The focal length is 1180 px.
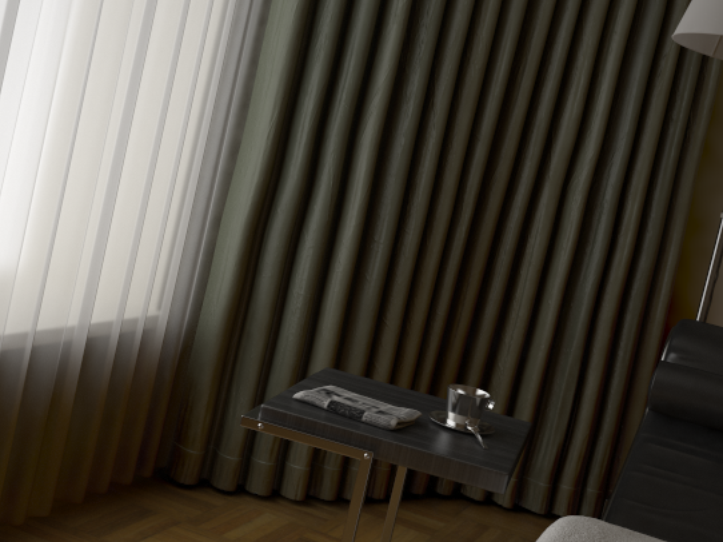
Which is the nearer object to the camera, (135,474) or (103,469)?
(103,469)

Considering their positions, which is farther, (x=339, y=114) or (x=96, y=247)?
(x=339, y=114)

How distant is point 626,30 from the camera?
3.59m

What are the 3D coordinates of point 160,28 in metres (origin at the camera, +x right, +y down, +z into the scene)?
(-0.48, -0.58, 2.83)

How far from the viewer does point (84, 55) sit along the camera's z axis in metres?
2.55

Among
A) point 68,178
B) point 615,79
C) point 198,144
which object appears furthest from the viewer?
point 615,79

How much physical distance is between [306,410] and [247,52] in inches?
46.8

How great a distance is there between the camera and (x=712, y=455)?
9.37 feet

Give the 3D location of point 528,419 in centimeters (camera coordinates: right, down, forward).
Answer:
(53, 47, 375)

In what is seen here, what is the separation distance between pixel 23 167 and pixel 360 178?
109cm

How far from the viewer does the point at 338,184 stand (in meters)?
3.31

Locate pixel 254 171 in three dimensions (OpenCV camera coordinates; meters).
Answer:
(-0.29, -0.27, 3.24)

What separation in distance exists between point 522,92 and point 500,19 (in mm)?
230

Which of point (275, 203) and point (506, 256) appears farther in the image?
point (506, 256)

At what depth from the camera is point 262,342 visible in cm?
335

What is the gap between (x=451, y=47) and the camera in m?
3.37

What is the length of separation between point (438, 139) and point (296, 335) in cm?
69

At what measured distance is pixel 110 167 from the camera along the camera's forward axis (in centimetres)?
276

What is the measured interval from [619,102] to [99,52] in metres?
1.74

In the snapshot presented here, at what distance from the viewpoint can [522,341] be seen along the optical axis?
3.72 meters

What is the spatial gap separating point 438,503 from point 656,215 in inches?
45.5

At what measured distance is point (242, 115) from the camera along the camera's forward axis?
10.8 feet

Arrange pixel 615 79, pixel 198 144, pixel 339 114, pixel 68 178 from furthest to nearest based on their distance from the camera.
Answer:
pixel 615 79 → pixel 339 114 → pixel 198 144 → pixel 68 178
